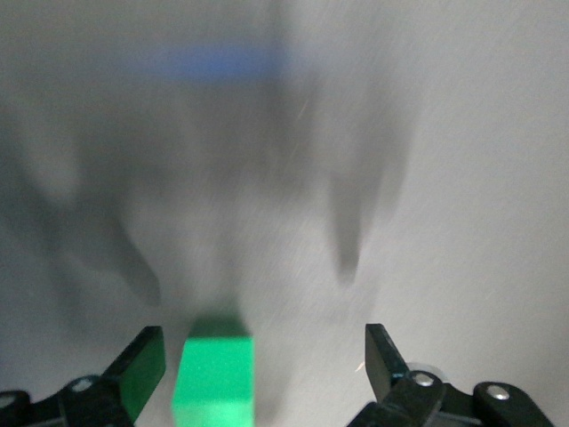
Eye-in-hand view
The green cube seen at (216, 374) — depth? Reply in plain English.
Depth: 0.15 meters.
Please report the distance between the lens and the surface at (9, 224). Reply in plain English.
Roughly 0.13 meters from the viewpoint.
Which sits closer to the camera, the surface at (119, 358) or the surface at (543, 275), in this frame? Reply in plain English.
The surface at (119, 358) is nearer the lens.
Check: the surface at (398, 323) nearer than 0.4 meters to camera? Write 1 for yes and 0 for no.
1
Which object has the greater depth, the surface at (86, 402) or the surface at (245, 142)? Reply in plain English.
The surface at (245, 142) is deeper.
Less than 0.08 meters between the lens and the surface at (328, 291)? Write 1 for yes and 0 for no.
0
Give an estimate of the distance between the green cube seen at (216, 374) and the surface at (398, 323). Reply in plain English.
The distance is about 0.09 meters.
